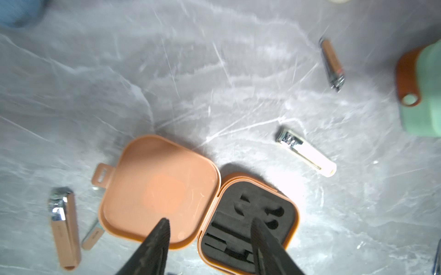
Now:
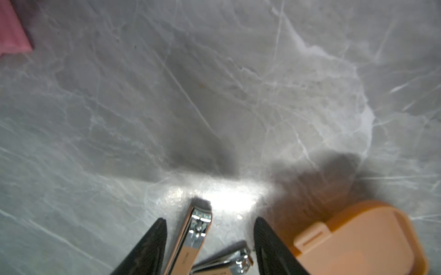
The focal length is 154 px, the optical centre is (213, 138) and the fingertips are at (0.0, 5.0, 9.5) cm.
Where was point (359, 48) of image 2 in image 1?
[105, 57]
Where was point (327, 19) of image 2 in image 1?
[77, 51]
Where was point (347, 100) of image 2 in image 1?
[117, 86]
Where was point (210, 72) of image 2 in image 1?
[25, 106]
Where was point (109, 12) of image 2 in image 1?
out of view
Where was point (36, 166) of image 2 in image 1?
out of view
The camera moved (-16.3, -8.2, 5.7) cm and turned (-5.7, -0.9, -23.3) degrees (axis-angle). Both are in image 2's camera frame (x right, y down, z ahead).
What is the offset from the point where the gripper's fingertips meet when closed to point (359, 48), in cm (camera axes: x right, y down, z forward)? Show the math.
In image 1: (105, 57)
Lens distortion: small
With the camera's turn undone = (105, 57) rotated by (5.7, 0.9, 23.3) degrees = (147, -2)
Disparity in x = 147 - 359 = -212 px
Pixels from centre = 147 - 213 = -66 px
Depth = (focal length × move right - pixels from centre × move ahead) / disparity = (154 × (-16.3) - (-66) × 5.7) / (-212) = (-2510.2 - (-376.2)) / (-212) = -2134 / (-212) = 10.1 cm
Right of the camera ≈ 9.7 cm
Down from the camera ≈ -5.6 cm
From the fingertips = (right, down, depth) - fingertips = (9.7, -5.6, 10.1) - (0.0, 5.0, 9.5) = (9.7, -10.6, 0.6) cm
Between the fingers? no
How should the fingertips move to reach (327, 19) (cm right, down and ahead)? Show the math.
In image 1: (77, 51)
Lens distortion: small
With the camera's turn undone = (77, 51) rotated by (5.7, 0.9, 23.3) degrees = (122, -20)
Disparity in x = 122 - 327 = -205 px
Pixels from centre = 122 - 213 = -91 px
Depth = (focal length × move right - pixels from centre × move ahead) / disparity = (154 × (-16.3) - (-91) × 5.7) / (-205) = (-2510.2 - (-518.7)) / (-205) = -1991.5 / (-205) = 9.7 cm
Right of the camera ≈ 7.2 cm
Down from the camera ≈ -7.1 cm
From the fingertips = (right, down, depth) - fingertips = (7.2, -7.1, 9.7) - (0.0, 5.0, 9.5) = (7.2, -12.1, 0.2) cm
Between the fingers? no
